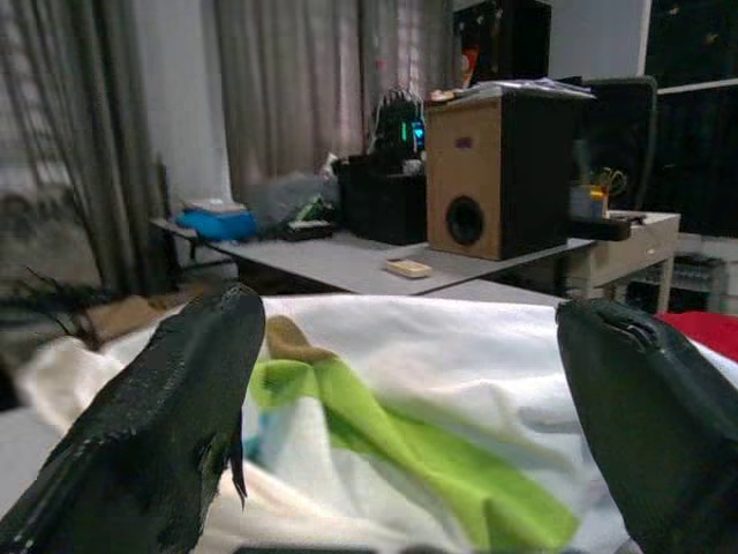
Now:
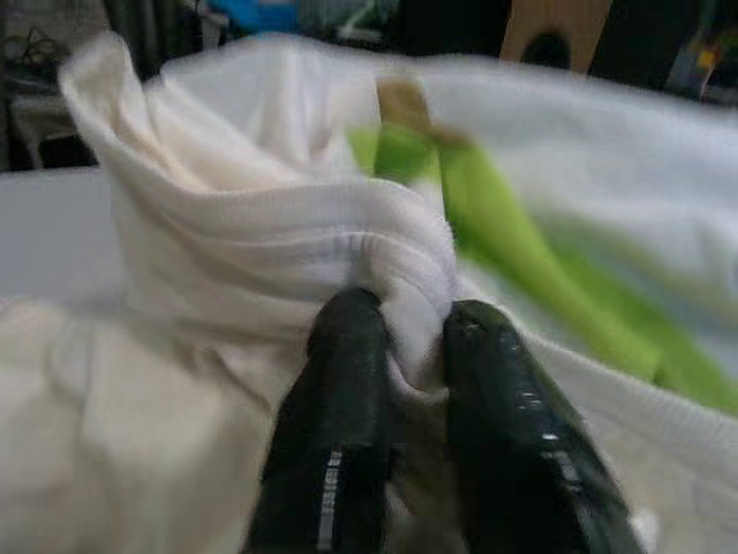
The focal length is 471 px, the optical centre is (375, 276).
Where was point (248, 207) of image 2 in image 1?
hidden
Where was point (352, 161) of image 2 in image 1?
hidden
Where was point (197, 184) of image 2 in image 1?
hidden
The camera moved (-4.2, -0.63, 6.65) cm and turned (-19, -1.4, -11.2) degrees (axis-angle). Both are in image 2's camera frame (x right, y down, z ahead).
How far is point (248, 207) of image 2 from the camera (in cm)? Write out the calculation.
In image 1: hidden, so can't triangulate
Estimated depth ~ 9.9 cm
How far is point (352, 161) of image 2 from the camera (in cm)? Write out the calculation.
In image 1: hidden, so can't triangulate
Estimated depth ~ 11.8 cm
